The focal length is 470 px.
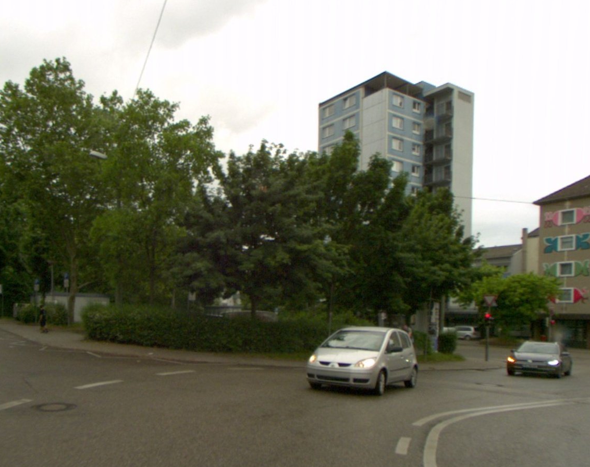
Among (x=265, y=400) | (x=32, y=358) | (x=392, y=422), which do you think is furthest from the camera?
(x=32, y=358)

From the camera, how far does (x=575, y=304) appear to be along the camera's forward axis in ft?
186

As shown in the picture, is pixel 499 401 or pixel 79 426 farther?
pixel 499 401

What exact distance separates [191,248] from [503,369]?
16663 millimetres

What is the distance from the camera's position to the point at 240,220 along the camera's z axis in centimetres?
2004

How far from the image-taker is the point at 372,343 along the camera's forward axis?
43.4 ft

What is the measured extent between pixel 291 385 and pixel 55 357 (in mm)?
8603

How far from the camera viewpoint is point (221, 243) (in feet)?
56.3

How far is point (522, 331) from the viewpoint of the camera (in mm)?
59326

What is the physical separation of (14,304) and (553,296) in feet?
186

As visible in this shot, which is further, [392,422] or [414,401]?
[414,401]

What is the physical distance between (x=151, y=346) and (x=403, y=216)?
1313 cm

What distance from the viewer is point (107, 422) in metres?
6.64

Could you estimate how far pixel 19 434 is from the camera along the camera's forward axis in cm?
561

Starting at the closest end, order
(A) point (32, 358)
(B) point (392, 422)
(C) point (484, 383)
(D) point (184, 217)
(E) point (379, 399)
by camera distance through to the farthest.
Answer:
(B) point (392, 422), (E) point (379, 399), (A) point (32, 358), (C) point (484, 383), (D) point (184, 217)

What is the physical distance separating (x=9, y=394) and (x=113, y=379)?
292 cm

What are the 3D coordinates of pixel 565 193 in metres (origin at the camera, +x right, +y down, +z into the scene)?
(27.30, -3.44, 59.13)

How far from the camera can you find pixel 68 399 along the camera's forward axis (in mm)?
8213

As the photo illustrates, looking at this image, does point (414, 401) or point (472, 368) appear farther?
point (472, 368)

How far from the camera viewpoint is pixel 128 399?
852 cm

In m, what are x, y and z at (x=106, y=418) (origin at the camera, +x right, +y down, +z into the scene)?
(-3.04, 2.94, 6.89)

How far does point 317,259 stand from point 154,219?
664cm

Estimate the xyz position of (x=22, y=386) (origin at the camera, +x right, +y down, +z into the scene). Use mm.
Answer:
(-6011, 3285, 9162)
